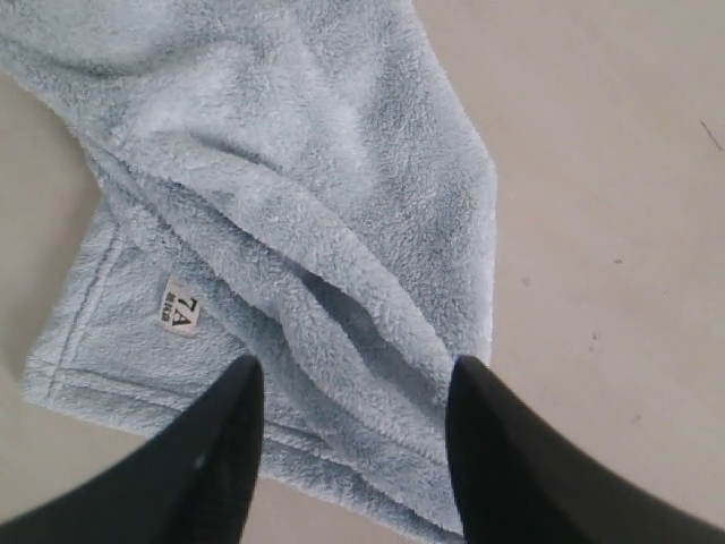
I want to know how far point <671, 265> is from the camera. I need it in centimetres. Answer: About 26.3 cm
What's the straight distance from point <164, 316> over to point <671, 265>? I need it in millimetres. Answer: About 243 mm
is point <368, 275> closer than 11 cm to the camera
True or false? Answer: False
